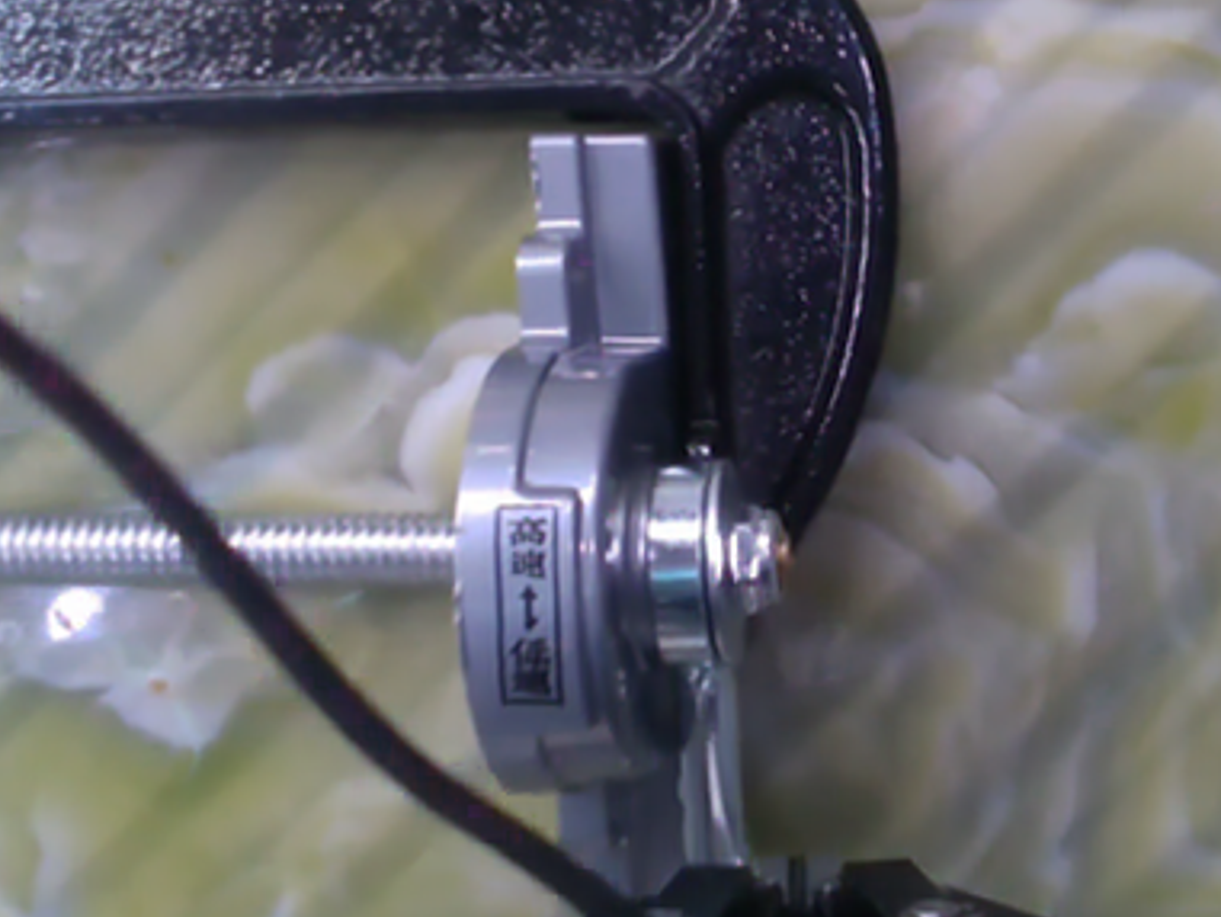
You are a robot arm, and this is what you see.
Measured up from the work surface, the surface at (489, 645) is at 8.9cm.
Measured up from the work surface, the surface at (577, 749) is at 8.0cm.
